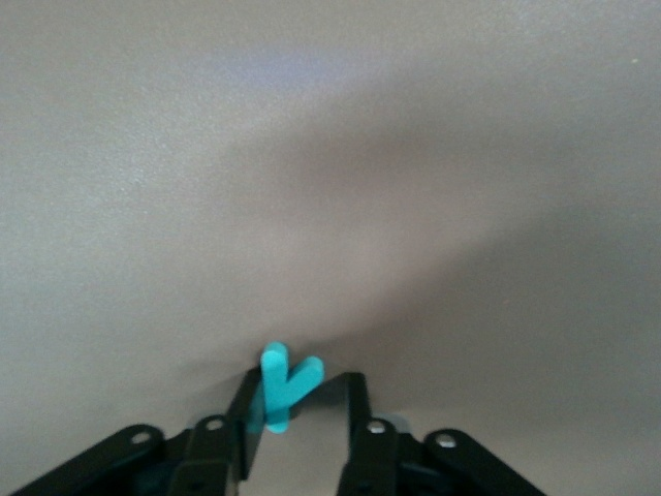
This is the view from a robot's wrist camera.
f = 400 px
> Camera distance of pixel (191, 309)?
15.1 centimetres
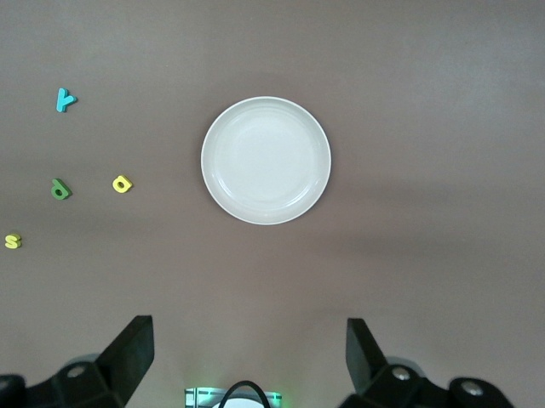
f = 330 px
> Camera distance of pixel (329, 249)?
57.4 centimetres
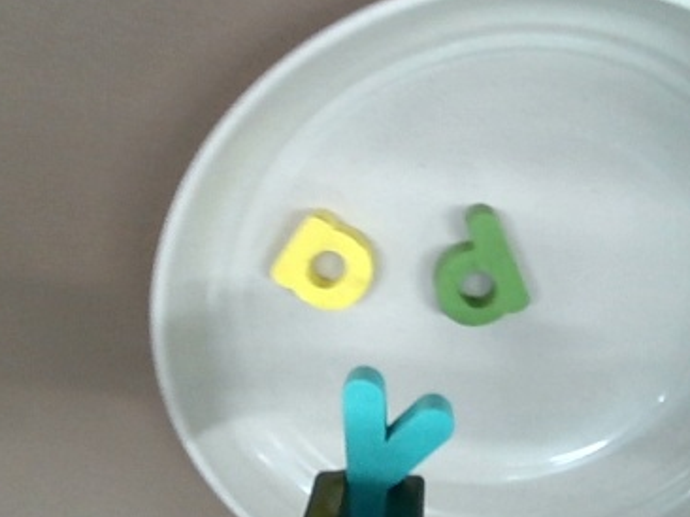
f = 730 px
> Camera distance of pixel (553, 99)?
18.5 centimetres
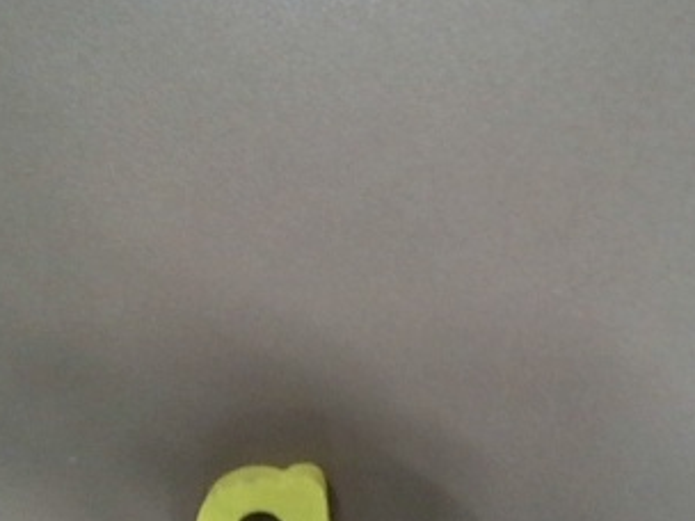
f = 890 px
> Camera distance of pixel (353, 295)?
16.2 centimetres
